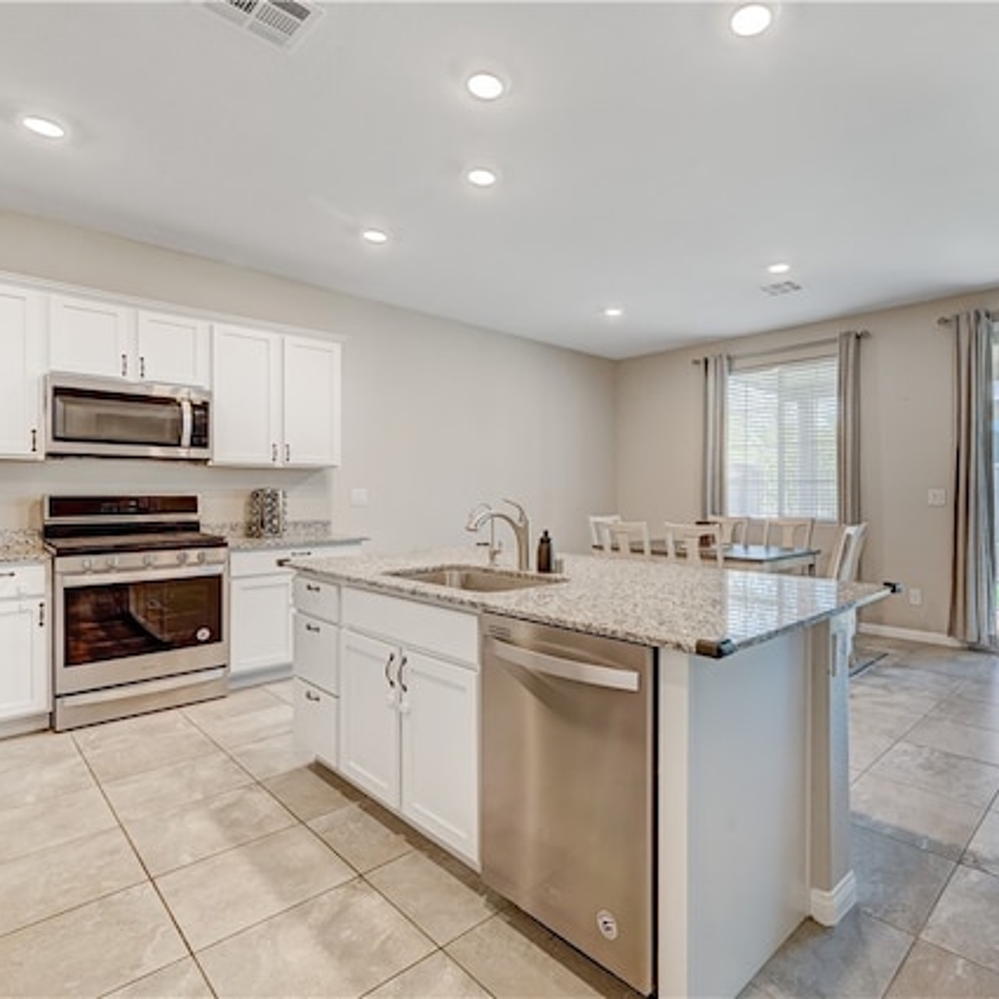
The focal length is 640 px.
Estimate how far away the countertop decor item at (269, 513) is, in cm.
437.9
